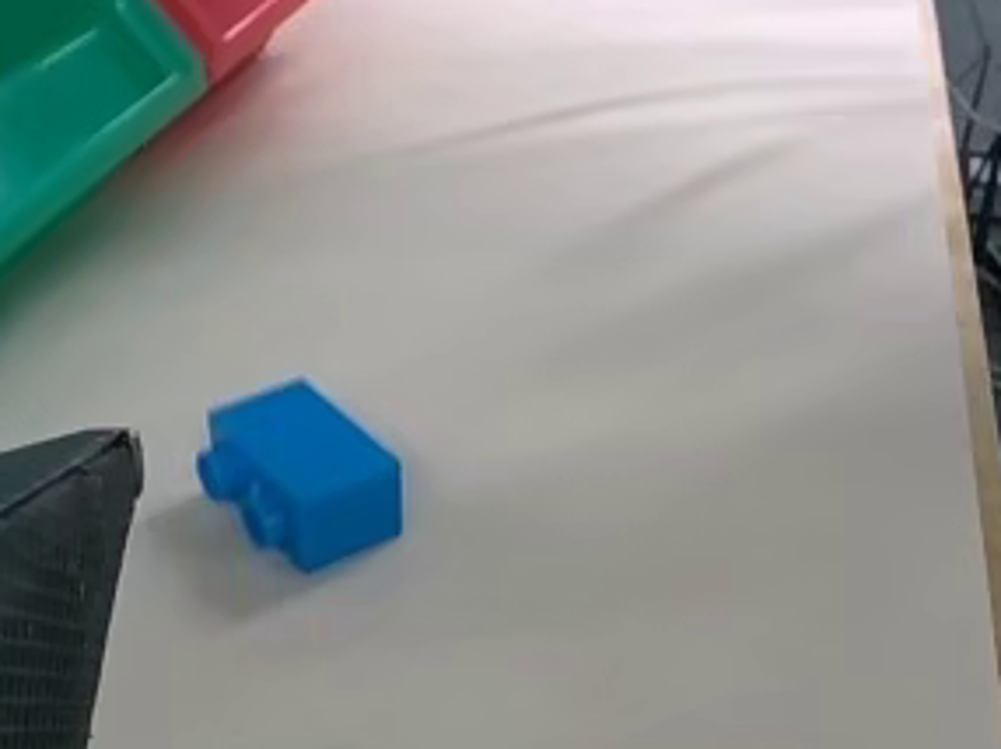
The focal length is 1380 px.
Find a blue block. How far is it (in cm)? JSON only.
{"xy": [316, 491], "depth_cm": 21.6}
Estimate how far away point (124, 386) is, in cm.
27.3
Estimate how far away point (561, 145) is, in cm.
37.9
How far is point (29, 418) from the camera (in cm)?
26.2
